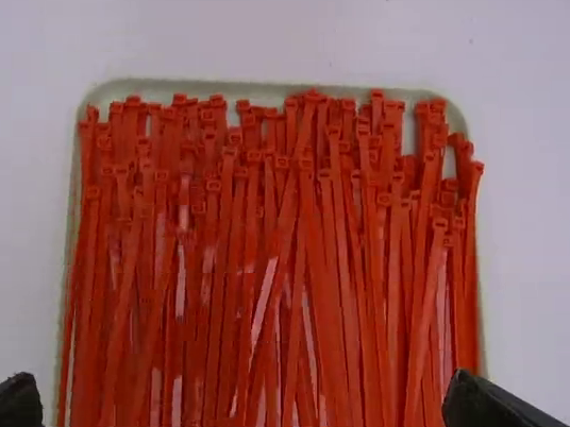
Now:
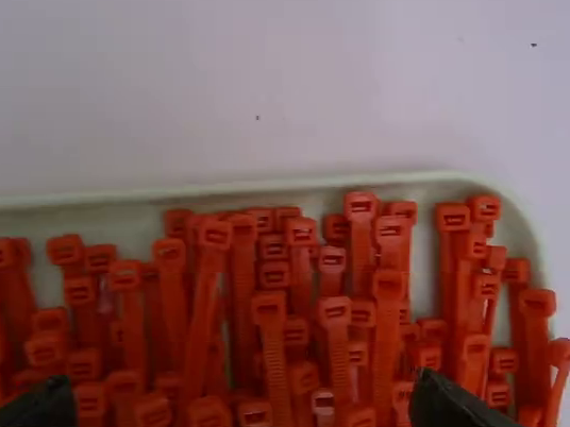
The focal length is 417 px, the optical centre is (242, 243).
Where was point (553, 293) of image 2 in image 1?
[472, 143]
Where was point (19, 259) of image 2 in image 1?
[226, 103]
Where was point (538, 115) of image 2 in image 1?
[473, 72]
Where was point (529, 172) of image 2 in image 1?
[468, 98]
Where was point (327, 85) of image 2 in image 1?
[364, 50]
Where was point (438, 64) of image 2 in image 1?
[420, 45]
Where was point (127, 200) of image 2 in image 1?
[273, 84]
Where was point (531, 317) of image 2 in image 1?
[462, 156]
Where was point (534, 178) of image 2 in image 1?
[470, 102]
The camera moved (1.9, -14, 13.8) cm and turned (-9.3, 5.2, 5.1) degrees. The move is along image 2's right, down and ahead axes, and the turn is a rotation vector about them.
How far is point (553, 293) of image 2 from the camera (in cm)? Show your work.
In image 1: (472, 143)
Lens distortion: small
Corrected for the turn = (472, 143) rotated by (9.3, -5.2, -5.1) degrees = (423, 55)
Disparity in y = 55 − 293 = -238 px
Pixels from centre = 55 − 243 = -188 px
Depth = (focal length × move down − pixels from centre × move ahead) / disparity = (417 × (-14) − (-188) × 13.8) / (-238) = (-5838 − (-2594.4)) / (-238) = -3243.6 / (-238) = 13.6 cm
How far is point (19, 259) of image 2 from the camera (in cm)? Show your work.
In image 1: (226, 103)
Lens distortion: small
Corrected for the turn = (226, 103) rotated by (9.3, -5.2, -5.1) degrees = (169, 25)
Disparity in y = 25 − 259 = -234 px
Pixels from centre = 25 − 243 = -218 px
Depth = (focal length × move down − pixels from centre × move ahead) / disparity = (417 × (-14) − (-218) × 13.8) / (-234) = (-5838 − (-3008.4)) / (-234) = -2829.6 / (-234) = 12.1 cm
